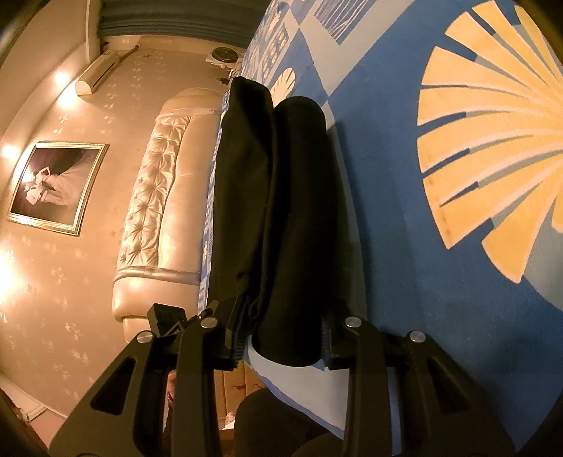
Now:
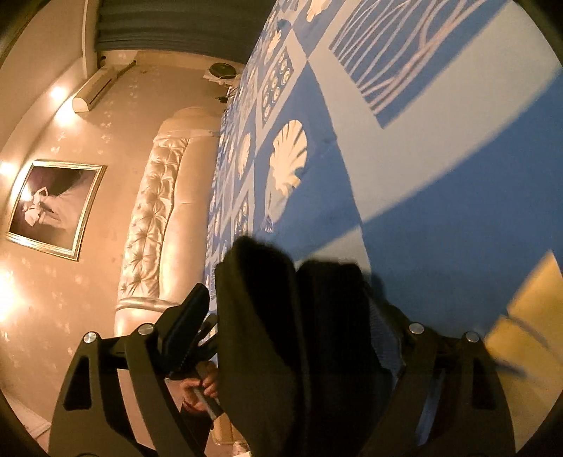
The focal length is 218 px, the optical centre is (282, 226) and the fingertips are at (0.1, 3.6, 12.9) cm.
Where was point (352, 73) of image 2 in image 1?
[325, 25]
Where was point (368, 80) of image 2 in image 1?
[334, 25]
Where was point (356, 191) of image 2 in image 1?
[325, 83]
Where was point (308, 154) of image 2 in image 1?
[295, 82]
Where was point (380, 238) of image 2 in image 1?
[338, 98]
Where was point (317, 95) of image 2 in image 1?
[303, 47]
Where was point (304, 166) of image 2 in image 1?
[293, 89]
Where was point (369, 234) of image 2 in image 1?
[332, 100]
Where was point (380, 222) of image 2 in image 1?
[338, 89]
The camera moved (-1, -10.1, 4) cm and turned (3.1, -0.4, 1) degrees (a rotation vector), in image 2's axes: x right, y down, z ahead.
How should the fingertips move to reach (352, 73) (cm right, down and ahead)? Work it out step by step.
Same point in image 1: (325, 25)
Lens distortion: too large to triangulate
Depth ≈ 14.2 cm
Right of the camera ≈ 5.9 cm
Down from the camera ≈ -12.9 cm
From the fingertips = (right, down, depth) - fingertips = (5.9, -12.9, 14.2) - (0.1, 3.6, 12.9) = (5.8, -16.5, 1.3) cm
Would closing now pinch that exact spot? no
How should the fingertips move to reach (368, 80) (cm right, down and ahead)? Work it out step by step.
Same point in image 1: (334, 25)
Lens distortion: too large to triangulate
Depth ≈ 12.4 cm
Right of the camera ≈ 6.3 cm
Down from the camera ≈ -10.8 cm
From the fingertips = (right, down, depth) - fingertips = (6.3, -10.8, 12.4) - (0.1, 3.6, 12.9) = (6.2, -14.4, -0.5) cm
Would closing now pinch that exact spot? no
